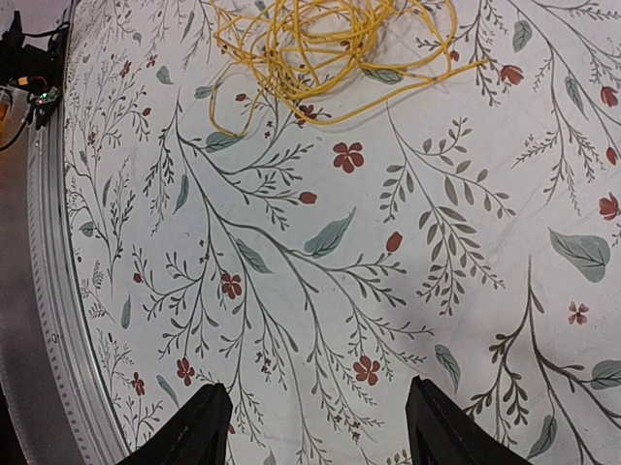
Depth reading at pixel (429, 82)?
142 millimetres
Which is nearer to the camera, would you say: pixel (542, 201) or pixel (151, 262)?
Pixel (542, 201)
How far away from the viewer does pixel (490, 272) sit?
129 millimetres
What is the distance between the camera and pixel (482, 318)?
128 millimetres
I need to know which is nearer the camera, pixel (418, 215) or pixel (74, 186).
Pixel (418, 215)
